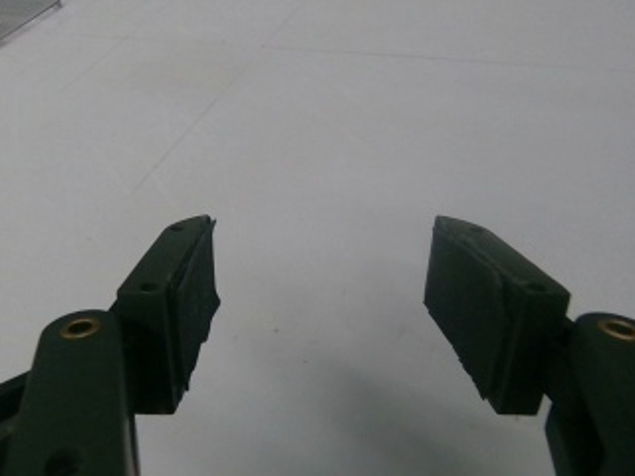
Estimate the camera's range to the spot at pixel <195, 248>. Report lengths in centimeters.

It's roughly 8.6 cm from the lens.

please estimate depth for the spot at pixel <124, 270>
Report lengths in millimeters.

About 170 mm.

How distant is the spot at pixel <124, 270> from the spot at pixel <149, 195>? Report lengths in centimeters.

Around 4.3 cm.

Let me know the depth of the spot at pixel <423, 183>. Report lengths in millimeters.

The spot at pixel <423, 183> sits about 179 mm away.

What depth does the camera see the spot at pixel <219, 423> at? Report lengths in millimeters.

About 127 mm.

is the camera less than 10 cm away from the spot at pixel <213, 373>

Nope.

